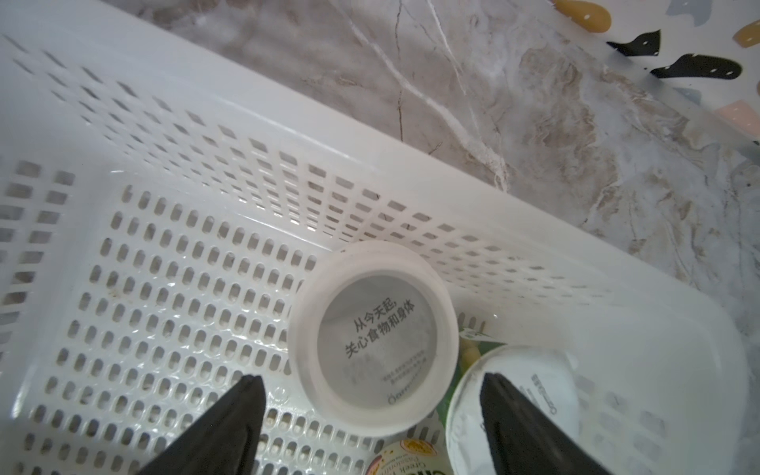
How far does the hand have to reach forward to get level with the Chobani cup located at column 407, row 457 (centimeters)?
~2.9 cm
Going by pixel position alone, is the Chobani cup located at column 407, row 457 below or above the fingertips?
below
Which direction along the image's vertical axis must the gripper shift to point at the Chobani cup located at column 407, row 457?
down
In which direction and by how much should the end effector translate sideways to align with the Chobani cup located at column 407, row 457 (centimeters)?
right: 2.0 cm
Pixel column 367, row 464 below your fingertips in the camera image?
yes
